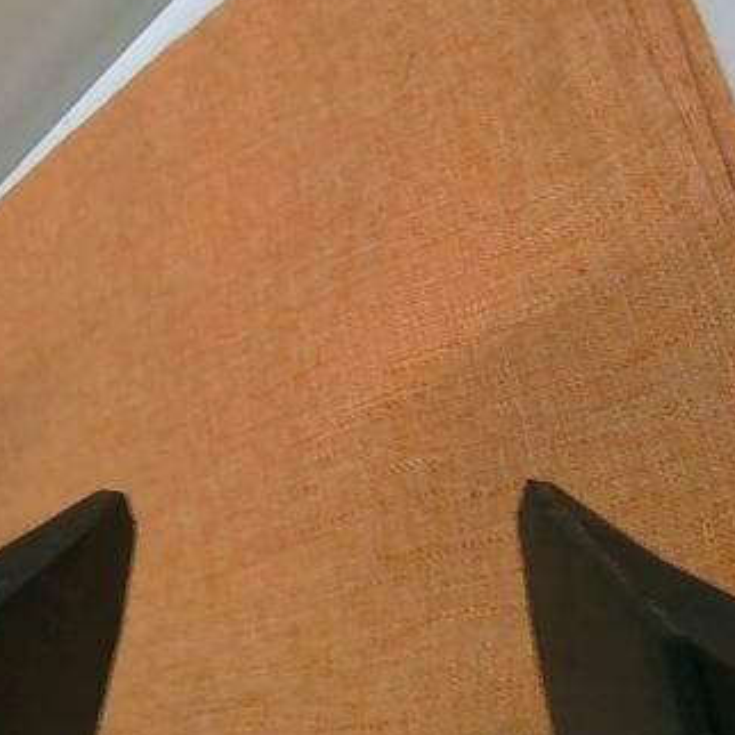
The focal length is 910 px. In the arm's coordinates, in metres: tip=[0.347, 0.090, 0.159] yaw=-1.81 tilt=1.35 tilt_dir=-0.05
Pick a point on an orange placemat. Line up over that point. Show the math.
Orange placemat: pixel (425, 236)
Going straight down, the gripper lands at: (663, 605)
Gap right in the picture ~ -0.060 m
Gap up in the picture ~ 0.134 m
Picture right, in the arm's axes = (cos(yaw), sin(yaw)) = (cos(-1.81), sin(-1.81)) = (-0.237, -0.972)
Picture up, in the arm's axes = (-sin(yaw), cos(yaw)) = (0.972, -0.237)
Move = gap right * picture right + gap up * picture up = -0.060 * (-0.237, -0.972) + 0.134 * (0.972, -0.237) = (0.144, 0.027) m
Goal = tip + move = (0.347, 0.090) + (0.144, 0.027) = (0.491, 0.117) m
Length of the move = sqrt(0.144**2 + 0.027**2) = 0.147 m
Already lined up (within 0.02 m)? 0.147 >= 0.02, so no
